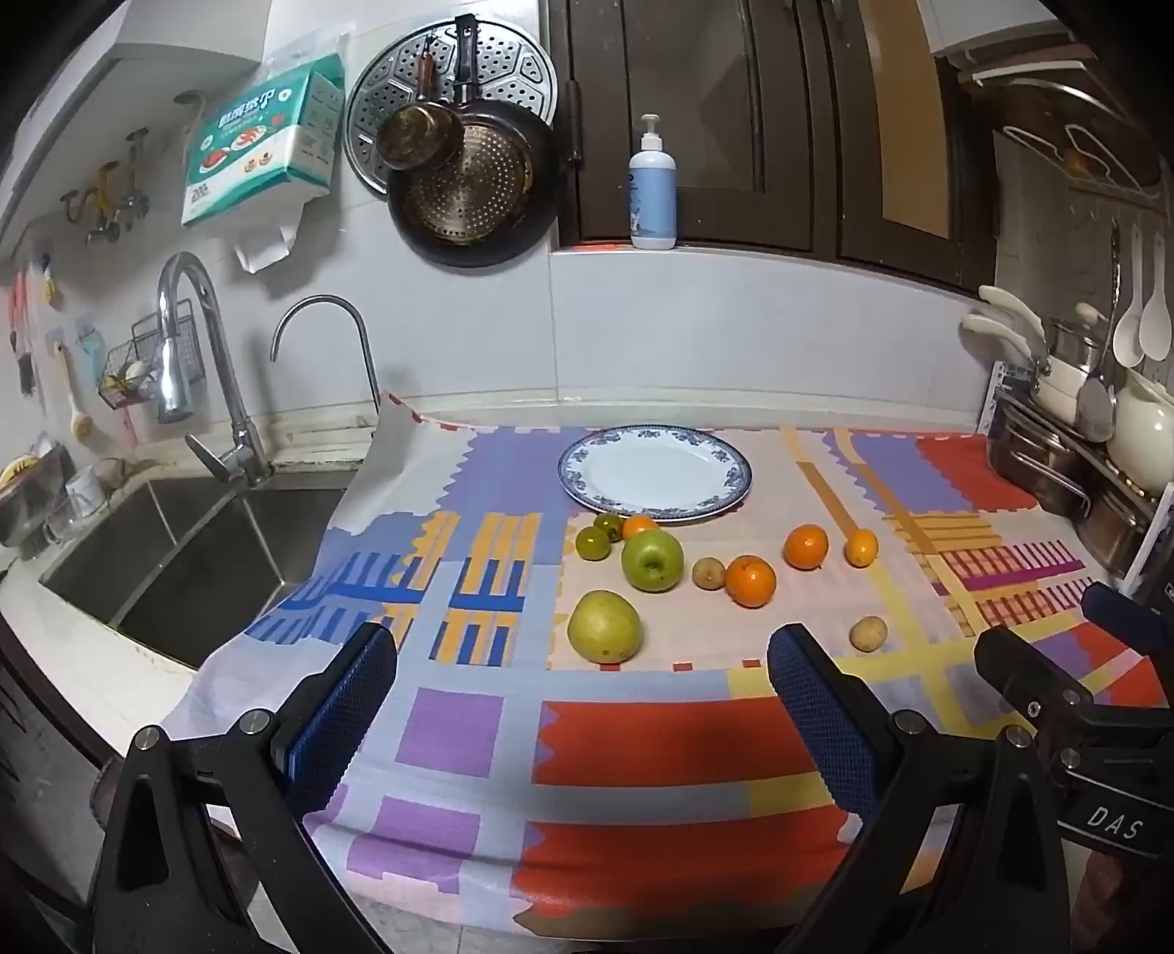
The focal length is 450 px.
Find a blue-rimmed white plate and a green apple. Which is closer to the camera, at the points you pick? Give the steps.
Blue-rimmed white plate: pixel (674, 475), depth ≈ 50.9 cm
Green apple: pixel (654, 558), depth ≈ 33.7 cm
Comparison: 33.7 < 50.9
Closer to the camera: green apple
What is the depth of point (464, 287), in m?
0.53
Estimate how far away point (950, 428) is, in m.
0.55
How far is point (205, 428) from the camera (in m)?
0.66
